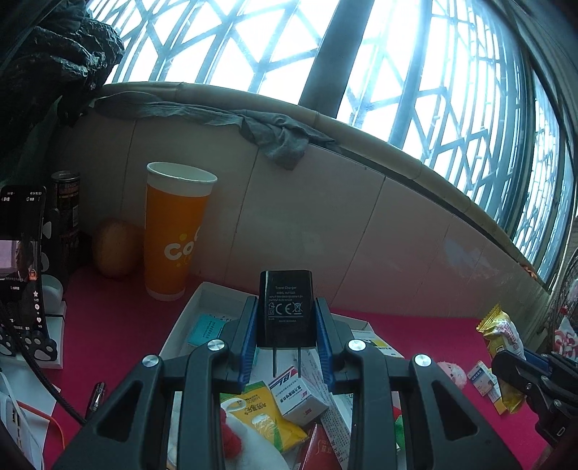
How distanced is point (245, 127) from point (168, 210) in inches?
5.76

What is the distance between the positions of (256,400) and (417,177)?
16.55 inches

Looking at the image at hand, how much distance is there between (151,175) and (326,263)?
0.284 metres

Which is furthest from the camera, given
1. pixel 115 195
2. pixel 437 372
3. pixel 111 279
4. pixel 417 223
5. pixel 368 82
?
pixel 368 82

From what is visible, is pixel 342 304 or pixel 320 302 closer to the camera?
pixel 320 302

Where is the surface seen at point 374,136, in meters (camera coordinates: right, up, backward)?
(0.146, 0.182, -0.319)

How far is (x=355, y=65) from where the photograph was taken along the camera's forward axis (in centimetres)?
41.4

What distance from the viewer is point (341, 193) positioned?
317mm

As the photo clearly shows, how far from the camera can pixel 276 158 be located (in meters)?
0.265

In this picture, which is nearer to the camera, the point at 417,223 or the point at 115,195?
the point at 115,195

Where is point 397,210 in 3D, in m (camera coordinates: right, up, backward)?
(0.186, 0.059, -0.339)

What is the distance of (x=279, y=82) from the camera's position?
0.420 m

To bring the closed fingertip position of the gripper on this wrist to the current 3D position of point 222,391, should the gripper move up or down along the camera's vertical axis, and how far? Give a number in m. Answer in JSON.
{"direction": "down", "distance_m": 0.019}

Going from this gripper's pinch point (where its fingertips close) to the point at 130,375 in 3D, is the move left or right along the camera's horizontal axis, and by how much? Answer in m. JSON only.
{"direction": "left", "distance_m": 0.055}

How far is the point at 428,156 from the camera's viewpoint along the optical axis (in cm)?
53.9

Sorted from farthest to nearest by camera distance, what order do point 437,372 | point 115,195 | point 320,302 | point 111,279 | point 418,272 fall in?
point 418,272
point 115,195
point 111,279
point 320,302
point 437,372

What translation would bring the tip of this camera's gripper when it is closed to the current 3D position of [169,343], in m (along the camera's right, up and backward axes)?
(-0.107, -0.055, -0.040)

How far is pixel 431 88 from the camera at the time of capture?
1.471 feet

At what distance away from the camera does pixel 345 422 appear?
0.435 feet

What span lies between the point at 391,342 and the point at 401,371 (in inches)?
13.08

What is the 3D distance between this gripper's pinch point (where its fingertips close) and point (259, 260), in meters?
0.216

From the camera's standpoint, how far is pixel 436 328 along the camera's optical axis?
1.358 feet

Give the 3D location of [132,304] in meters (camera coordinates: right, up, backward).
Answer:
(-0.195, -0.075, -0.226)

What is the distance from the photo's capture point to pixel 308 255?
34.9cm

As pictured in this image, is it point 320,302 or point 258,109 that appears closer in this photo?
point 320,302

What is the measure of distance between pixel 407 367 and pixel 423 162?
681 mm

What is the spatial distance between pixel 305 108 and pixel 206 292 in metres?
0.294
